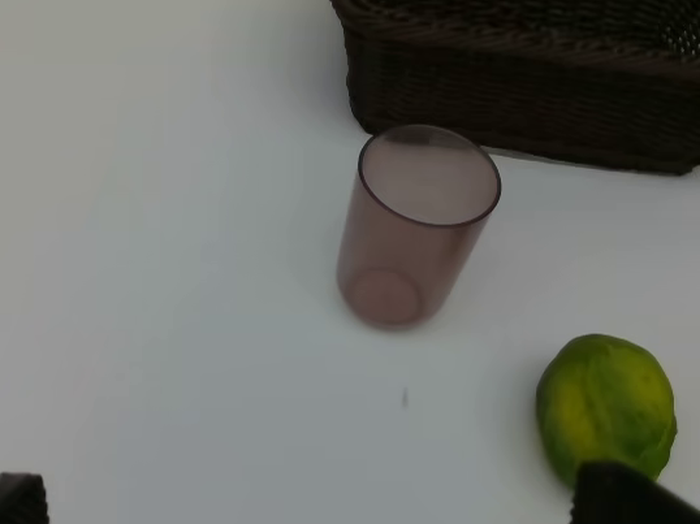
Q1. If you walked around to the far side and faced the camera, would the green-yellow fruit at (605, 403) be on your right or left relative to the mauve cup?
A: right
B: left
A1. B: left

Q2. Suppose the green-yellow fruit at (605, 403) leans over sideways onto the mauve cup. Which side of the green-yellow fruit at (605, 403) should be propped, left or right, camera's view?
A: right
B: left
A2. B: left

